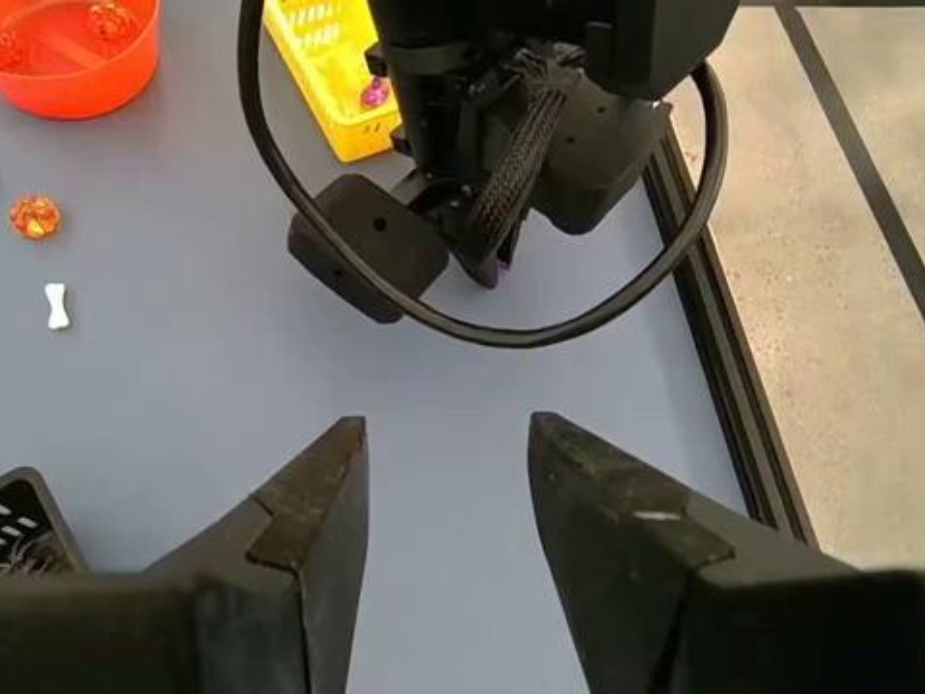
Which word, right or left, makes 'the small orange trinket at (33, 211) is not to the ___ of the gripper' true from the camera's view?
right

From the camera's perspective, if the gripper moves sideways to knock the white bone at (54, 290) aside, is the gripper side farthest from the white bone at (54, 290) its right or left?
right

